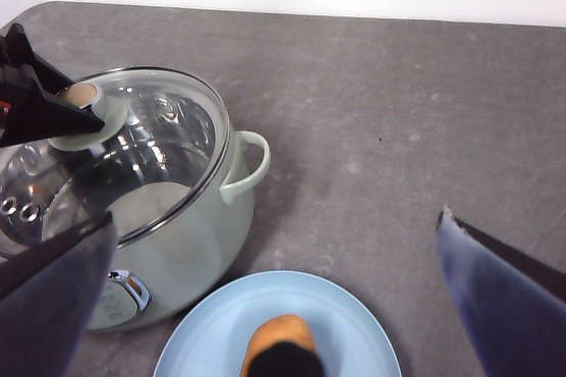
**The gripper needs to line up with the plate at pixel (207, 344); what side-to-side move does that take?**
1.0 centimetres left

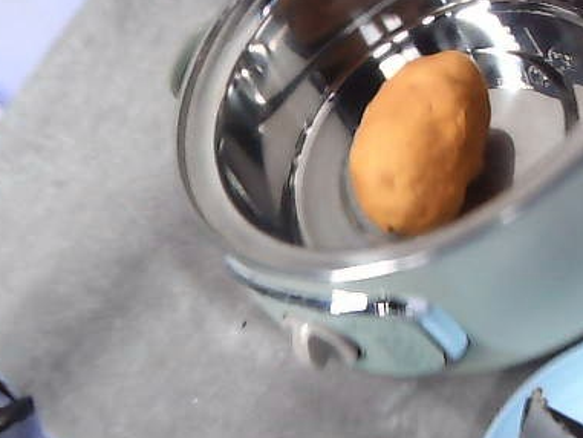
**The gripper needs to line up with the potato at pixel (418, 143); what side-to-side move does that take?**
6.3 centimetres right

